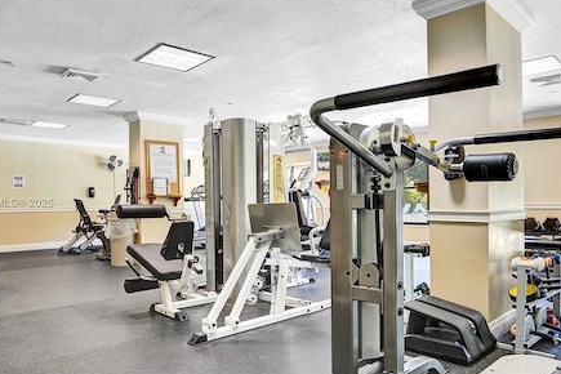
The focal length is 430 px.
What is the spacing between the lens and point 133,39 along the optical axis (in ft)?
12.9

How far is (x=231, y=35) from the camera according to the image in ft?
12.6

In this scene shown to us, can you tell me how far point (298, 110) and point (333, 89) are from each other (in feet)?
4.36

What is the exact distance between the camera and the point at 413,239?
8.52 metres

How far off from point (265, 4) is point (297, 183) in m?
1.95

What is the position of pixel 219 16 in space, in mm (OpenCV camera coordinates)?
(-469, -1335, 3434)

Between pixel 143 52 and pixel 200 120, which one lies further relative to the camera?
pixel 200 120

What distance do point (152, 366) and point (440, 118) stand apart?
102 inches

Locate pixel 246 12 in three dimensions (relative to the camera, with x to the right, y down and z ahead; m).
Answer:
(-0.25, -1.34, 3.35)

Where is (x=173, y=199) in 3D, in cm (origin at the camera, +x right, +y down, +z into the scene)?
(-182, 22, 742)

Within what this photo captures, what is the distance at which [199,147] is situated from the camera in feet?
37.2

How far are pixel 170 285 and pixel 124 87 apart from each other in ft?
9.16

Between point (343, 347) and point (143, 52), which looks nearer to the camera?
point (343, 347)

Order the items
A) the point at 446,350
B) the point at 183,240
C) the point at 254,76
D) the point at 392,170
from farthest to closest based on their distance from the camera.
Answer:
the point at 254,76 → the point at 183,240 → the point at 446,350 → the point at 392,170

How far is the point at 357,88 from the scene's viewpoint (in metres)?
5.37

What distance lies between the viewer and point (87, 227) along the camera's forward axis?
340 inches

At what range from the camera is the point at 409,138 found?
1977 millimetres

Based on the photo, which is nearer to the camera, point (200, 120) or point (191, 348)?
point (191, 348)

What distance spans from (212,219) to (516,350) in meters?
2.74

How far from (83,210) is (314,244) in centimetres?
593

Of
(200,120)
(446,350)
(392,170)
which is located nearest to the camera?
(392,170)

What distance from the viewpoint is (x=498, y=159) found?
6.11 ft

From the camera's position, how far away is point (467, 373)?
7.85 feet
